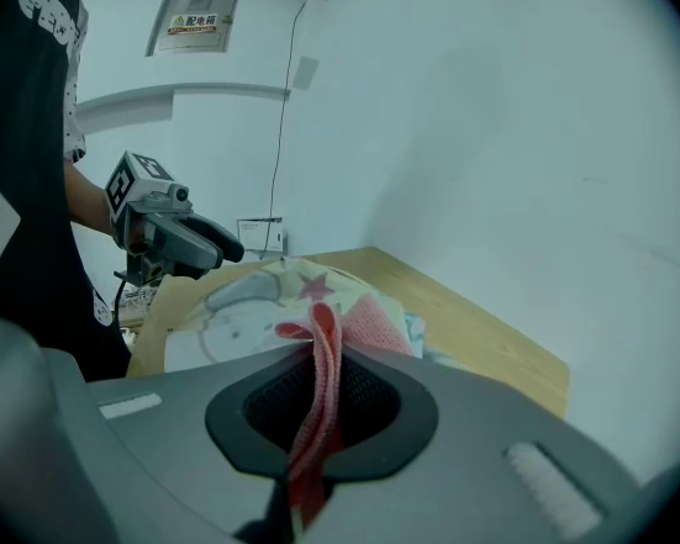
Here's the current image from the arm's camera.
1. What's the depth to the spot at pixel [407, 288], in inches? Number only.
16.9
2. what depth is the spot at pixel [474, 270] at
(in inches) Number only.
14.7
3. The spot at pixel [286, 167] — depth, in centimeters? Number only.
101.6
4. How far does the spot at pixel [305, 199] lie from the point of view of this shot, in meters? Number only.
1.006
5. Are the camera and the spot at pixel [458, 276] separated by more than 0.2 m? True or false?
True
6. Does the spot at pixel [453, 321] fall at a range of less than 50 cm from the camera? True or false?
True
